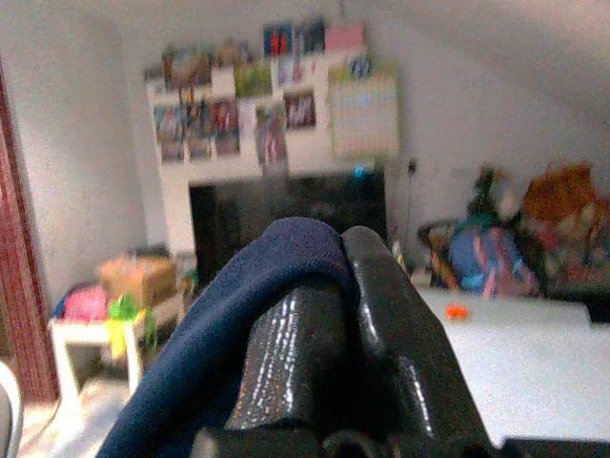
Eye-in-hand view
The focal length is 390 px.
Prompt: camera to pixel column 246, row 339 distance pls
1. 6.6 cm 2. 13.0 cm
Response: 1

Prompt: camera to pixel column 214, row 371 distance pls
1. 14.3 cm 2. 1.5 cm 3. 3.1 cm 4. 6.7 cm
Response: 4

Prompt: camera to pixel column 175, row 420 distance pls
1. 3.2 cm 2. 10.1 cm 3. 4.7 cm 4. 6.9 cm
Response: 4

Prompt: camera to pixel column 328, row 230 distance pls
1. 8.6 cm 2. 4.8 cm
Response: 1

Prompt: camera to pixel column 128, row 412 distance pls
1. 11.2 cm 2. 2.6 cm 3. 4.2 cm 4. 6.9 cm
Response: 4

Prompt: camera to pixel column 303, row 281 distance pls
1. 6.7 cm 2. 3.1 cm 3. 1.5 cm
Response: 1

